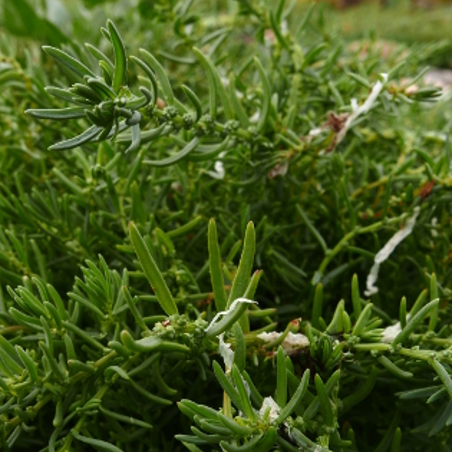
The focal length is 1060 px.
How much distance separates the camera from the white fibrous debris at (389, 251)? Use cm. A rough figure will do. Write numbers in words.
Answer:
Thirty-seven centimetres
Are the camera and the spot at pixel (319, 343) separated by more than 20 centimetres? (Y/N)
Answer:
Y
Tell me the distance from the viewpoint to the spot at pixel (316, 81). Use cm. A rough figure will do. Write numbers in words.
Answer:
Forty-two centimetres
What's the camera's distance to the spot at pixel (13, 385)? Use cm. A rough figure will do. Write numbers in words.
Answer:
Thirty-two centimetres
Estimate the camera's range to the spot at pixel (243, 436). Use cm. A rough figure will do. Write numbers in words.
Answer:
Twenty-nine centimetres
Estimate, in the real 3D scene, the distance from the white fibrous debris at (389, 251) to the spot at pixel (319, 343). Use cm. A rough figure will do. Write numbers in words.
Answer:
Six centimetres
